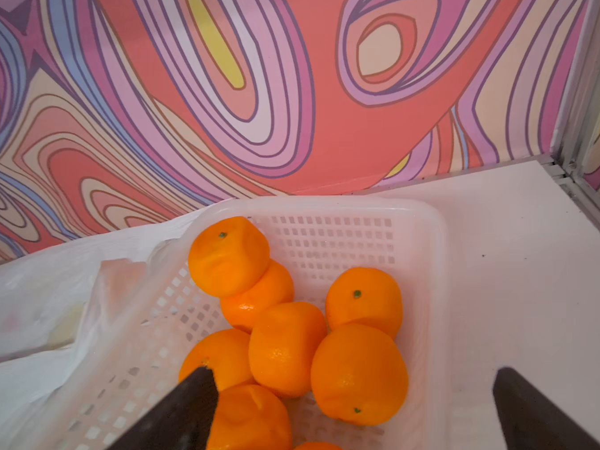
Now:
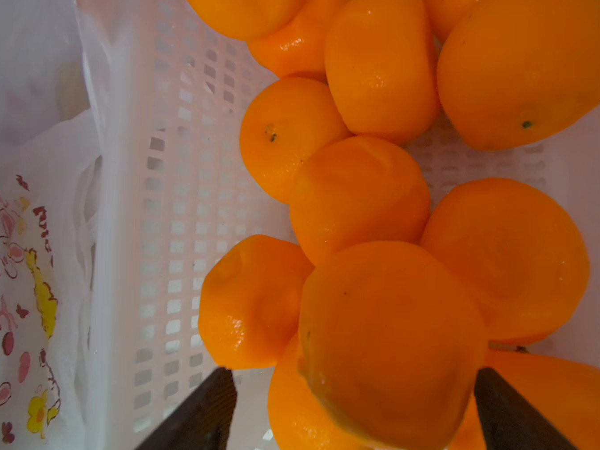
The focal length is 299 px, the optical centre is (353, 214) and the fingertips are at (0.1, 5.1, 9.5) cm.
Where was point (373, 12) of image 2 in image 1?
[284, 315]
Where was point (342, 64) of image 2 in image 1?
[258, 337]
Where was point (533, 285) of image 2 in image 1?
out of view
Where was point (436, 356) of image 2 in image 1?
out of view
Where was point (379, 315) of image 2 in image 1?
out of view
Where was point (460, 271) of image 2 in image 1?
out of view
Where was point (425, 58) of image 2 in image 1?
[303, 350]
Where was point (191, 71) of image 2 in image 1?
[169, 321]
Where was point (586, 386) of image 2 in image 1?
out of view
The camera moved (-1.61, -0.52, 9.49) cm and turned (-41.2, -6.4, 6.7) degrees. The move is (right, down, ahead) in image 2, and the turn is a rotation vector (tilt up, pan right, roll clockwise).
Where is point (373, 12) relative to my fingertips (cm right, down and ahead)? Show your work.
Match in image 1: (284, 315)
Lens distortion: small, but non-square pixels can throw off triangulation
Depth: about 14.9 cm
Right of the camera: about 1.0 cm
Down from the camera: about -9.4 cm
From the fingertips = (right, down, depth) - fingertips = (1.0, -9.4, 14.9) - (0.1, 5.1, 9.5) = (0.9, -14.5, 5.4) cm
If I closed now, would that point be between the fingertips? no
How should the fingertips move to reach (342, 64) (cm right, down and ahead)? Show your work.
Match in image 1: (258, 337)
Lens distortion: small, but non-square pixels can throw off triangulation
Depth: about 15.3 cm
Right of the camera: about -0.5 cm
Down from the camera: about -7.2 cm
From the fingertips = (right, down, depth) - fingertips = (-0.5, -7.2, 15.3) - (0.1, 5.1, 9.5) = (-0.6, -12.3, 5.8) cm
If I closed now, would that point be between the fingertips? no
